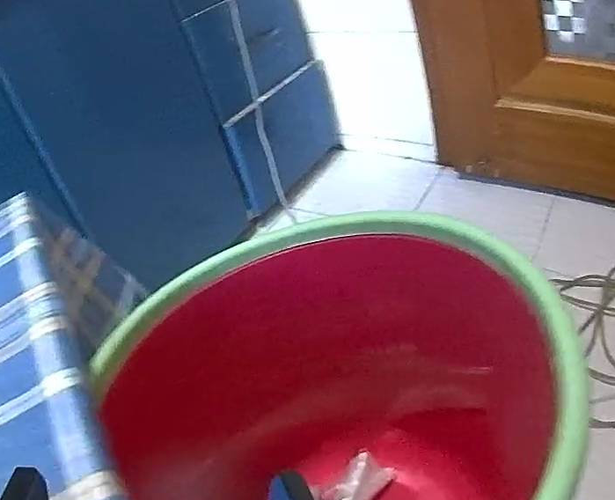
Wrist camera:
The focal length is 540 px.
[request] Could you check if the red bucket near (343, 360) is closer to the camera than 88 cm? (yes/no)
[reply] Yes.
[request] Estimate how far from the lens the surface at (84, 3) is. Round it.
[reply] 78 cm.
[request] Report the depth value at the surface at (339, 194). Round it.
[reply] 134 cm.
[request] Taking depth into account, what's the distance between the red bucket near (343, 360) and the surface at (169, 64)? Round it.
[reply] 78 cm.
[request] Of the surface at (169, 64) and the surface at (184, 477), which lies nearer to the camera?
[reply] The surface at (184, 477).
